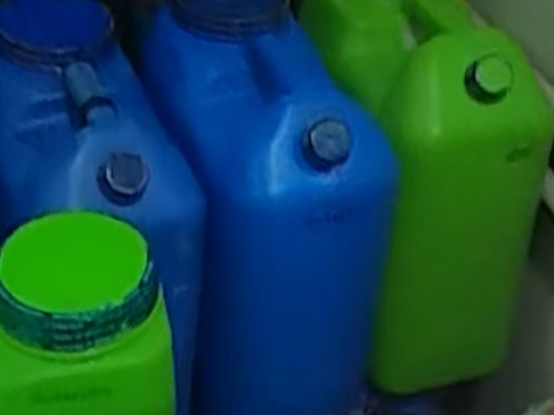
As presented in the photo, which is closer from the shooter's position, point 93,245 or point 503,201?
point 93,245

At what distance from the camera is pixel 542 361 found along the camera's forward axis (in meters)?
1.205

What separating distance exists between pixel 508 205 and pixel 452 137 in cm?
11.0

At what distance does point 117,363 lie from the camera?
759mm

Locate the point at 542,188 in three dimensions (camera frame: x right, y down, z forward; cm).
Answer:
(28.2, -2.0, 114.8)

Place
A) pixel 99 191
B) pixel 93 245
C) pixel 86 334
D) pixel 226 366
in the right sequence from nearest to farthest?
pixel 86 334
pixel 93 245
pixel 99 191
pixel 226 366

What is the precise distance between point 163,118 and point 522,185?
0.384 metres

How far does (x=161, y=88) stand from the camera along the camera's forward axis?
107.1cm

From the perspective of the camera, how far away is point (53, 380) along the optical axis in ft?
2.474

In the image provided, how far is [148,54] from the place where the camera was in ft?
3.518

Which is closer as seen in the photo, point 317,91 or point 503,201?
point 317,91

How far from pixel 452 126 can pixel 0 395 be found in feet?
1.783

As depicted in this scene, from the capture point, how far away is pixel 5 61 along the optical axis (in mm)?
1053

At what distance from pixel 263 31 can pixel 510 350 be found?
474 millimetres

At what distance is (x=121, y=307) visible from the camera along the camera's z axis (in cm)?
75.5

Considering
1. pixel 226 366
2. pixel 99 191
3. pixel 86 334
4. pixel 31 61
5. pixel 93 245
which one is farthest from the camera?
pixel 226 366

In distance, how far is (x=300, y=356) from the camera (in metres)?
1.116

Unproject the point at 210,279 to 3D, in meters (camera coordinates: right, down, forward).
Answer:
(-0.066, 0.072, 1.079)

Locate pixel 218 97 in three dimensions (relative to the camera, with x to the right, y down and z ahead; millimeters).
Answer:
(-56, -106, 1038)

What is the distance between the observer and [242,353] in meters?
1.125

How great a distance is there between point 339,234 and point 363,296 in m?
0.095

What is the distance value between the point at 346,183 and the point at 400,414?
343 millimetres

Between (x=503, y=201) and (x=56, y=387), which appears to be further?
(x=503, y=201)
